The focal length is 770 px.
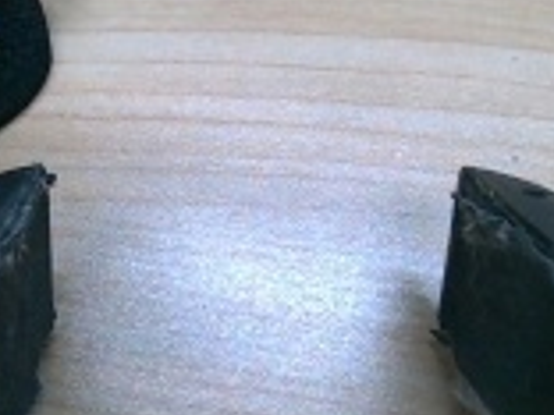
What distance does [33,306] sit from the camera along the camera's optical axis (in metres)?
0.084

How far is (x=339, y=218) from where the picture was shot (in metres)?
0.121

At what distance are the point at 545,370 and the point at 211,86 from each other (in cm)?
7.4

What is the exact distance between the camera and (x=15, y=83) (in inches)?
4.88

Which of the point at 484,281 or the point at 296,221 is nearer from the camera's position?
the point at 484,281

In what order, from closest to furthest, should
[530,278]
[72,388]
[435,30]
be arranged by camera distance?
[530,278], [72,388], [435,30]

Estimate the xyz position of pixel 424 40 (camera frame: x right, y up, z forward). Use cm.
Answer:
(2.5, 2.9, 13.9)

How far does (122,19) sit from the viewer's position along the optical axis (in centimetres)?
13.6

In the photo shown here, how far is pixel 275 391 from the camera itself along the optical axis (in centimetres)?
10.8

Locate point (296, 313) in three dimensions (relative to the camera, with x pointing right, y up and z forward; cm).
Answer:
(0.3, -1.5, 11.4)

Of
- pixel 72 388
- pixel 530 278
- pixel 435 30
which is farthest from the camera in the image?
pixel 435 30

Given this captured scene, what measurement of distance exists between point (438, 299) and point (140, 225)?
0.046 metres

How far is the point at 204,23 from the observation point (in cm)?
13.7

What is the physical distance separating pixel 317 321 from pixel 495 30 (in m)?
0.064

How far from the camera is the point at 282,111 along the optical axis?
12.9 cm

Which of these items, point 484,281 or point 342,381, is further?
point 342,381

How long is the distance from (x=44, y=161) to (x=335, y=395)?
2.27 inches

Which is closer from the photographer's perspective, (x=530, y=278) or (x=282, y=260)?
(x=530, y=278)

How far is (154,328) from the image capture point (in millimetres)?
110

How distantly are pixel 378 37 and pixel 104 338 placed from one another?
0.071m

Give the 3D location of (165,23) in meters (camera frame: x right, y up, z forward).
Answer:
(-0.020, 0.033, 0.136)

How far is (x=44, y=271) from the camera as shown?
0.089 meters

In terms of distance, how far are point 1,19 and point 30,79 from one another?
1.3 centimetres
